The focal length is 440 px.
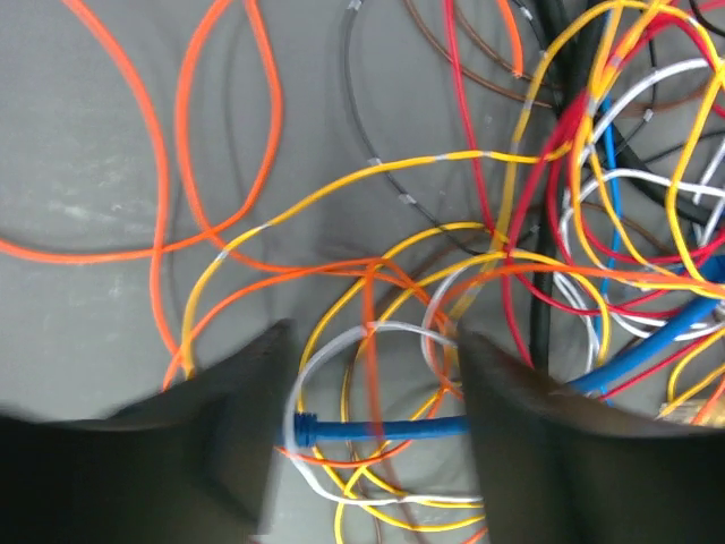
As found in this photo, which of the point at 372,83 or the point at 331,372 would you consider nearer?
the point at 372,83

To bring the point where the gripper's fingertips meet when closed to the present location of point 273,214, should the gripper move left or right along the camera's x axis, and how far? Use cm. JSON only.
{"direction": "left", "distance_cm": 3.1}

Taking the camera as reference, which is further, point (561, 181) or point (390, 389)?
point (390, 389)

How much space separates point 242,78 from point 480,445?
0.395 ft

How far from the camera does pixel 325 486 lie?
0.174 metres

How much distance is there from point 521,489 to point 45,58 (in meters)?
0.160

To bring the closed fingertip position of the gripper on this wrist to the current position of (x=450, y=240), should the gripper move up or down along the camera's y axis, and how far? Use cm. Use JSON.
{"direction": "up", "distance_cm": 3.0}

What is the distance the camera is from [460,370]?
12.9cm

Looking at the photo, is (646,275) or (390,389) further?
(390,389)

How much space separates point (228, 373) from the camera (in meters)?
0.097

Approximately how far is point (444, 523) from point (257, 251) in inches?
5.48

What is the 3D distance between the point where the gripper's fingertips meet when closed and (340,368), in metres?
0.022

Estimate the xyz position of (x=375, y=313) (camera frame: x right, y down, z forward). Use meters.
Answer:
(0.003, 0.014, 0.155)

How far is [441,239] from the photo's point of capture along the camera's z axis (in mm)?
151

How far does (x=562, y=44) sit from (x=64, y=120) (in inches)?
5.80

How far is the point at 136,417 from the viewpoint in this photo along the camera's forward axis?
0.069m

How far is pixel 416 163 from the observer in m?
0.144

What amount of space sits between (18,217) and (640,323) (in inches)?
8.60

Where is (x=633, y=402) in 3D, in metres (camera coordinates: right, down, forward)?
(0.108, 0.053, 0.179)

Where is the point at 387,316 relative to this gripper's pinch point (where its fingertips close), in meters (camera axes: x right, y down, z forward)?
(0.006, -0.004, 0.006)

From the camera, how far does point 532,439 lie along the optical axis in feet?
0.232

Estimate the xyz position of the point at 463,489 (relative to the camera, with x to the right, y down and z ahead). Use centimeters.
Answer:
(4.0, 9.0, 18.3)

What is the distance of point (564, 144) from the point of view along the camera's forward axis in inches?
5.10

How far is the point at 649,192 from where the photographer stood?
0.152 m

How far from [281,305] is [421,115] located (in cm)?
7.8
